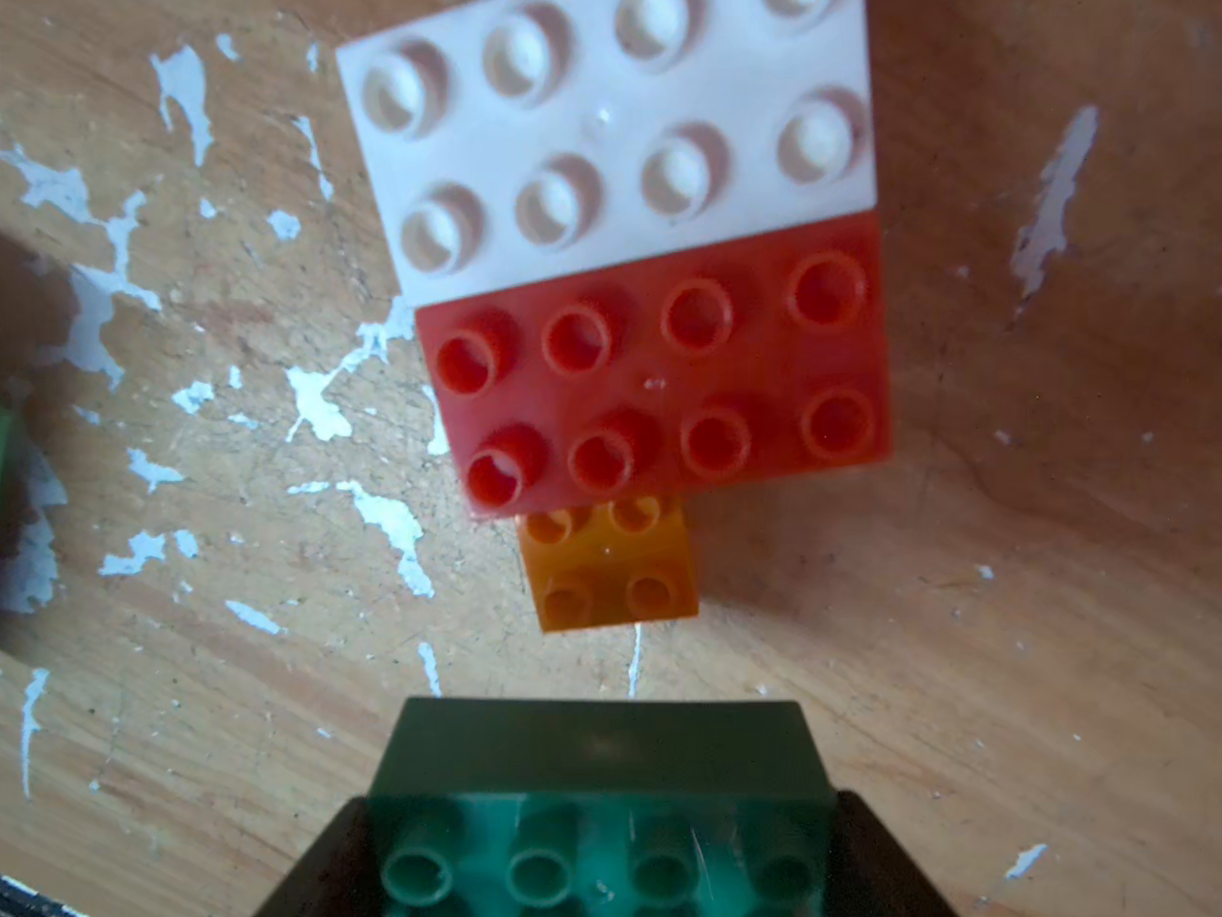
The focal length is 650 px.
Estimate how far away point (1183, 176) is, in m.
0.110
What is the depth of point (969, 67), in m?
0.109
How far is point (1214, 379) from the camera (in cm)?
11.8
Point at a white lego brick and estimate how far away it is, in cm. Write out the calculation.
Location: (620, 112)
Edges: (368, 168), (867, 44)
Size in the image = √((867 - 368)² + (168 - 44)²) = 514 px
Real size ≈ 6.5 cm
Distance = focal length · real size / size in the image = 650 · 6.5 / 514 = 8.2 cm
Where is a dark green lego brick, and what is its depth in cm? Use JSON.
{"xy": [588, 835], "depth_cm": 8.5}
